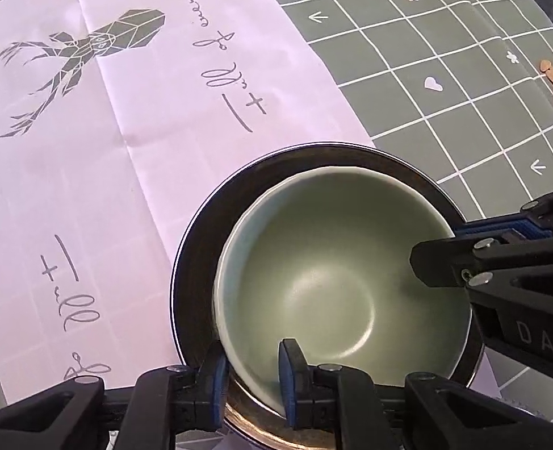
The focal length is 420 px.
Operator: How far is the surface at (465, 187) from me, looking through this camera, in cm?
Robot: about 27 cm
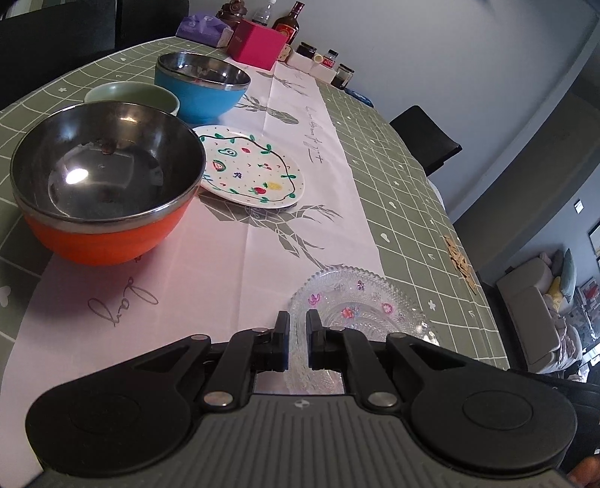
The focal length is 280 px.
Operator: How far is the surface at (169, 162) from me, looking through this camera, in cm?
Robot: about 17 cm
